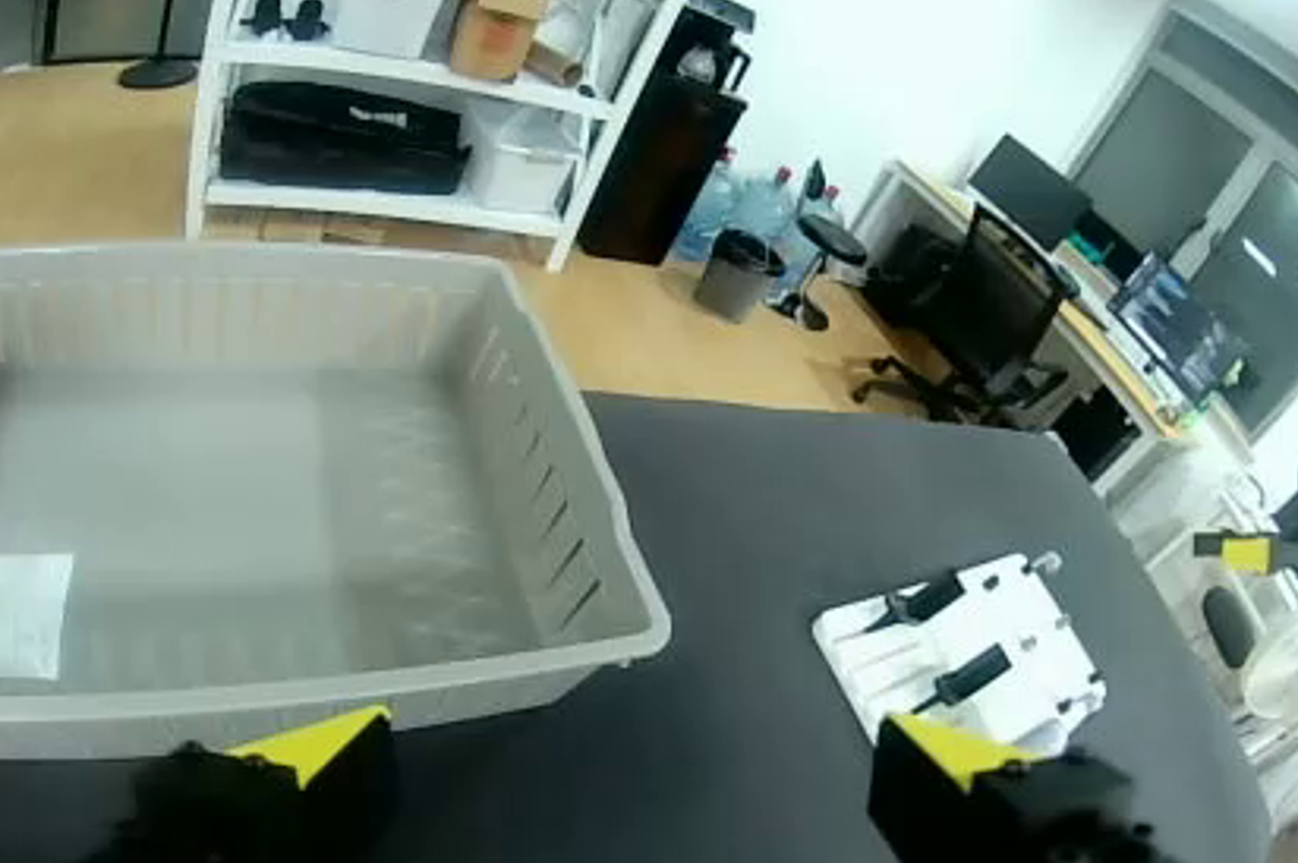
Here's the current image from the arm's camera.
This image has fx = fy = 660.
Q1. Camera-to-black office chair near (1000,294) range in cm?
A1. 182.5

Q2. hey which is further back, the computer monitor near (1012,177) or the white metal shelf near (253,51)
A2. computer monitor

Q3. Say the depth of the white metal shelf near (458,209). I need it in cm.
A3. 178.1

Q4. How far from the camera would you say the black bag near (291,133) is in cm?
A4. 144.6

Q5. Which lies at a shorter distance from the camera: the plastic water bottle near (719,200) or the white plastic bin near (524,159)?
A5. white plastic bin

